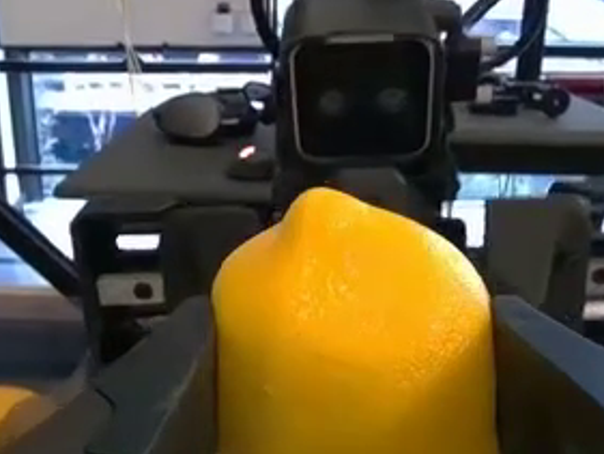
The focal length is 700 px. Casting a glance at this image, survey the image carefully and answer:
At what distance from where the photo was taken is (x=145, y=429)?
0.214 feet

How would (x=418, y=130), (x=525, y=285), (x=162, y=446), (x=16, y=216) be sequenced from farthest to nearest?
(x=16, y=216) > (x=418, y=130) > (x=525, y=285) > (x=162, y=446)

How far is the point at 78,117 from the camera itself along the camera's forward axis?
3.240 meters

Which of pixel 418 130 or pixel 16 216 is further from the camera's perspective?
pixel 16 216

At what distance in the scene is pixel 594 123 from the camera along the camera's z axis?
932 millimetres

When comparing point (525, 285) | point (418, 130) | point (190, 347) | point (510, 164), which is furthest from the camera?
point (510, 164)

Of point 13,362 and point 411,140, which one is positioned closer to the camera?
point 411,140

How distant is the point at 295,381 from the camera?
9.4 centimetres

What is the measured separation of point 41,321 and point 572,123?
0.713 metres

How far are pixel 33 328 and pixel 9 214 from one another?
101 millimetres

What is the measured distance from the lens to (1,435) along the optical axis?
0.420m

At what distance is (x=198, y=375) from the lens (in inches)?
3.15

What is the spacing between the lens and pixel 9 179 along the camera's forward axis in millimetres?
3282

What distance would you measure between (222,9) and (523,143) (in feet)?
7.518

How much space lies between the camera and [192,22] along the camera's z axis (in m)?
2.965

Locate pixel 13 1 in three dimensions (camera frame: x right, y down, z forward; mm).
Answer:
(-1237, -970, 2965)

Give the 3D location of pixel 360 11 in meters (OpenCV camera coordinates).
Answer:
(0.018, -0.067, 0.217)

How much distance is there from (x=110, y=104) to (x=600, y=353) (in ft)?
10.892

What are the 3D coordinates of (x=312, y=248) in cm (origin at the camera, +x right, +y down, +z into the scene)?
(0.2, 0.3, 10.2)

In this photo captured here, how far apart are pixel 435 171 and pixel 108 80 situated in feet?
10.401

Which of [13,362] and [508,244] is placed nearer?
[508,244]

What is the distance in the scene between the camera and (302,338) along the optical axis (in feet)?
0.312

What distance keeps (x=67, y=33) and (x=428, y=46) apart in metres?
3.082
